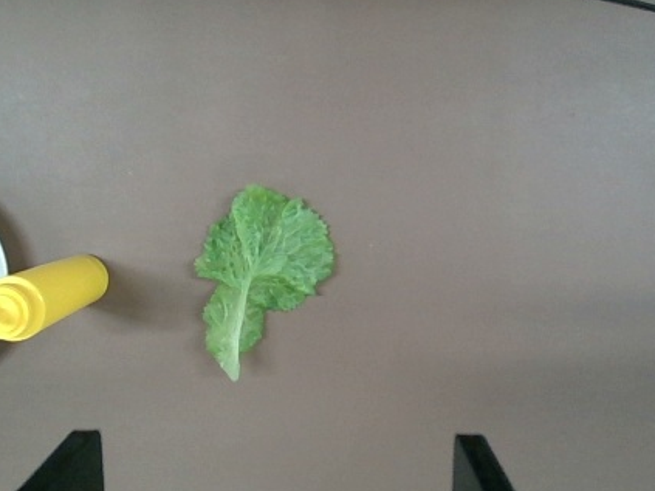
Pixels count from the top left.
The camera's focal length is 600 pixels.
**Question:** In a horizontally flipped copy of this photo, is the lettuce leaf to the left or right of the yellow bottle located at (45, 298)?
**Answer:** left

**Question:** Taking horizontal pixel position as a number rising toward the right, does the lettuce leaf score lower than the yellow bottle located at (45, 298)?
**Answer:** no

